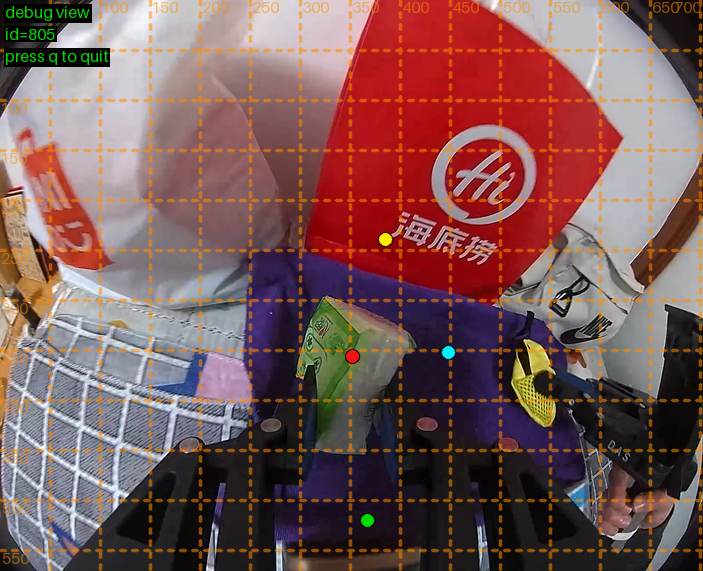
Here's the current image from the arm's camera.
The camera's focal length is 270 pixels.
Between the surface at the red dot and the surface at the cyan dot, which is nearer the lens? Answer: The surface at the red dot
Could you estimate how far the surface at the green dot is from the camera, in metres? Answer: 0.142 m
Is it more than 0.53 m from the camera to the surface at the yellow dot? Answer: No
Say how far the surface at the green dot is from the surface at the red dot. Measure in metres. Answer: 0.139 m
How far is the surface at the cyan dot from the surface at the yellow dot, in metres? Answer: 0.127 m
